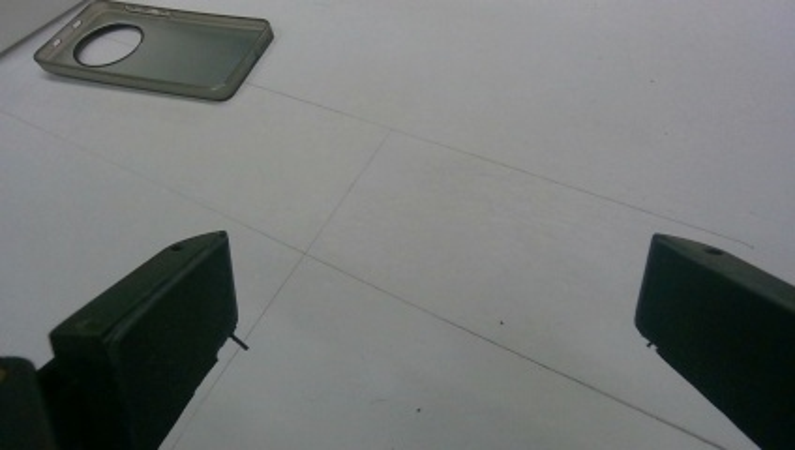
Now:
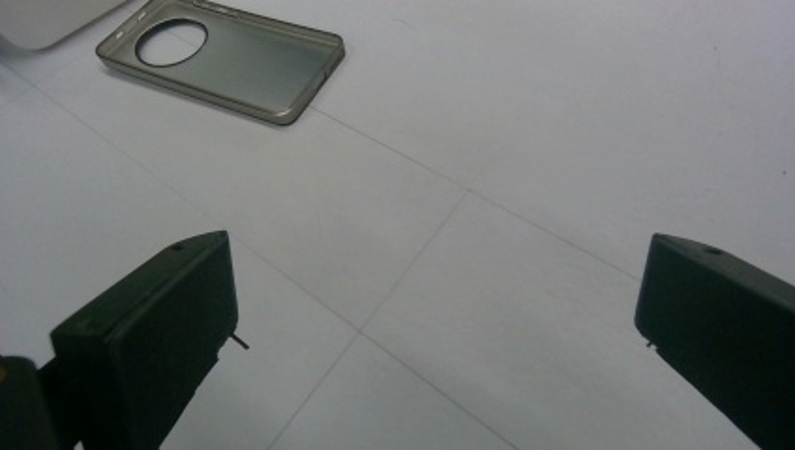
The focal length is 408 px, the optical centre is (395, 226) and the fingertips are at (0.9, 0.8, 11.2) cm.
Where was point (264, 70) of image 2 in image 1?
[199, 57]
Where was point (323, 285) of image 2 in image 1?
[269, 223]
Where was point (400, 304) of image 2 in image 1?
[339, 227]
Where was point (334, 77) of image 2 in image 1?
[265, 56]
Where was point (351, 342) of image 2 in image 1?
[298, 262]
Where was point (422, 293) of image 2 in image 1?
[358, 215]
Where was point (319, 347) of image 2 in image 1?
[270, 272]
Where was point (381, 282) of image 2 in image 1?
[320, 212]
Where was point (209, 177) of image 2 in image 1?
[155, 151]
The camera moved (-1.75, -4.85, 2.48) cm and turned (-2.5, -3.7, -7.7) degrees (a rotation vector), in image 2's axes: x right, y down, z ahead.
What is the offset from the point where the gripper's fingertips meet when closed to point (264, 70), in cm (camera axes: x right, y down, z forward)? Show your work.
Same point in image 1: (199, 57)
Lens distortion: small
Without the rotation = (199, 57) rotated by (2.5, 3.7, 7.7) degrees = (252, 18)
Shift in y = 18 - 70 = -52 px
Pixels from centre = 18 - 226 = -208 px
Depth = (focal length * move down - pixels from centre * move ahead) / shift = (408 * (-4.85) - (-208) * 2.48) / (-52) = (-1978.8 - (-515.84)) / (-52) = -1462.96 / (-52) = 28.1 cm
Right of the camera = (x - centre x) * depth / focal length = (264 - 395) * 28.1 / 408 = -9.0 cm
Down from the camera = (y - centre y) * depth / focal length = (70 - 226) * 28.1 / 408 = -10.7 cm
Offset = (right, down, depth) - fingertips = (-9.0, -10.7, 28.1) - (0.9, 0.8, 11.2) = (-9.9, -11.5, 16.9) cm
Between the fingers? no
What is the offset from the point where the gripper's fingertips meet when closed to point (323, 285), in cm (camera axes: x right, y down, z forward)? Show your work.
Same point in image 1: (269, 223)
Lens distortion: small
Without the rotation = (269, 223) rotated by (2.5, 3.7, 7.7) degrees = (300, 191)
Shift in y = 191 - 285 = -94 px
Pixels from centre = 191 - 226 = -35 px
Depth = (focal length * move down - pixels from centre * move ahead) / shift = (408 * (-4.85) - (-35) * 2.48) / (-94) = (-1978.8 - (-86.8)) / (-94) = -1892 / (-94) = 20.1 cm
Right of the camera = (x - centre x) * depth / focal length = (323 - 395) * 20.1 / 408 = -3.5 cm
Down from the camera = (y - centre y) * depth / focal length = (285 - 226) * 20.1 / 408 = 2.9 cm
Offset = (right, down, depth) - fingertips = (-3.5, 2.9, 20.1) - (0.9, 0.8, 11.2) = (-4.4, 2.1, 8.9) cm
Between the fingers? no
